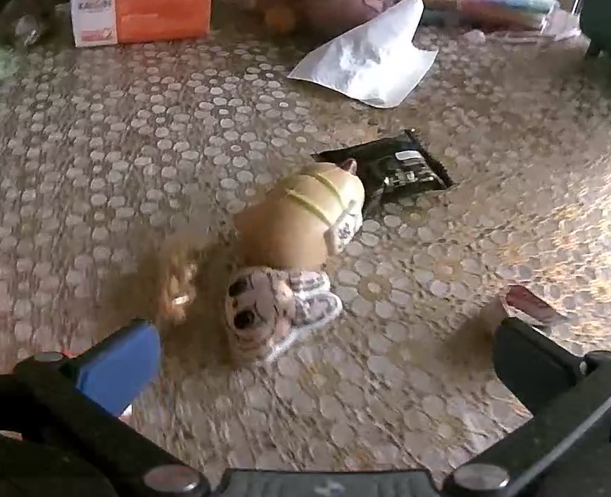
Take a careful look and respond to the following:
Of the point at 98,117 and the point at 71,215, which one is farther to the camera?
the point at 98,117

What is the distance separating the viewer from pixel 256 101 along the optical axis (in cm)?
40.5

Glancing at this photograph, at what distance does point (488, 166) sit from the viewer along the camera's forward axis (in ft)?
1.241

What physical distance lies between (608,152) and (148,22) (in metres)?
0.435

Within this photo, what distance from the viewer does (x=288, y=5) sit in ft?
1.506

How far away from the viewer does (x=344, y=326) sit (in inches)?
10.88

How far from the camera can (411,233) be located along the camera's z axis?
0.325 meters

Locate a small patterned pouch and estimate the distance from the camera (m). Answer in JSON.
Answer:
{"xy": [276, 303], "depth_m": 0.247}

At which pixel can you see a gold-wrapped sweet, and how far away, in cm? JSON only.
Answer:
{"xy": [178, 281], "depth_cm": 26.3}

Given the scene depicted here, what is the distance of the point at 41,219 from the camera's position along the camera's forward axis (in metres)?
0.301

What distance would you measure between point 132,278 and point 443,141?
9.89 inches

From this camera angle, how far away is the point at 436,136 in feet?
1.304

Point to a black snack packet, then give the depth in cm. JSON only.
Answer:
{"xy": [393, 169], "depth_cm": 32.7}

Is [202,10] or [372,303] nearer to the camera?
[372,303]

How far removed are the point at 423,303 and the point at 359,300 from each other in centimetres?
3.7

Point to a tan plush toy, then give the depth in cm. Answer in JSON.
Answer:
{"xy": [305, 215], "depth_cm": 26.4}

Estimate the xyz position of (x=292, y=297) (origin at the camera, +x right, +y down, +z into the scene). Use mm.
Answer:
(-6, 23, 249)

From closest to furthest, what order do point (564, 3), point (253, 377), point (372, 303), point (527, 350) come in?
point (527, 350), point (253, 377), point (372, 303), point (564, 3)

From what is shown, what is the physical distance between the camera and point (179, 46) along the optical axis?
452 mm

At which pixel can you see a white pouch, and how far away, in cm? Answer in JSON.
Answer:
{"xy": [368, 56], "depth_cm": 42.9}

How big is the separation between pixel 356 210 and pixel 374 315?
58 mm

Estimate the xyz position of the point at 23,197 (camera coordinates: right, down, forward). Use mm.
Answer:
(-186, -30, 312)
